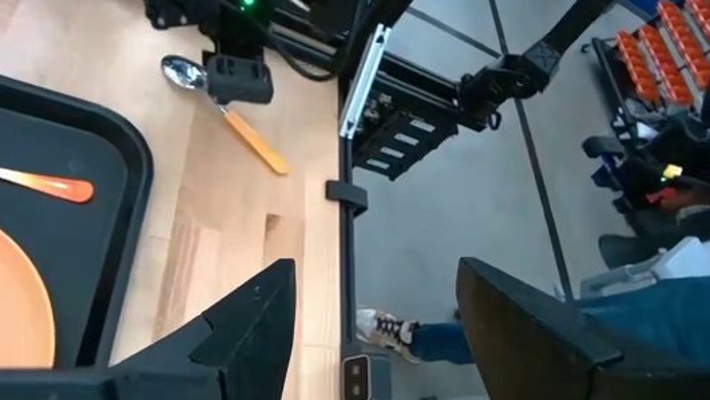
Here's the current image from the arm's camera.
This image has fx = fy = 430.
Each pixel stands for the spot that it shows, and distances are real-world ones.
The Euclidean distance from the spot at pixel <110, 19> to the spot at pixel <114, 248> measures 27.4 centimetres.
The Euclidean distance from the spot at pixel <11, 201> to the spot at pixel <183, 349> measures 39.0 centimetres.
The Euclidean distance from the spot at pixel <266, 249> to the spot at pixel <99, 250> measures 15.5 centimetres.
